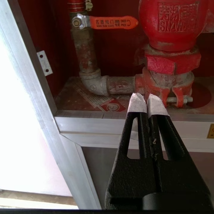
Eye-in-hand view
How far away from the viewer does the valve at (173, 27) sit, in millimeters? Roughly is fine.
252 millimetres

Is the separation between the orange lever at (112, 22) and the camera under 200 millimetres?
no

Could you check which is nearer to the camera, the spot at pixel (193, 53) or the spot at pixel (102, 119)?
the spot at pixel (193, 53)

Which is nearer to the camera, would you say: the spot at pixel (78, 158) or the spot at pixel (37, 77)?
the spot at pixel (37, 77)

What distance is there between the valve at (173, 27) and the spot at pixel (102, 119), in millimeters? Roughly is fine.
180 millimetres

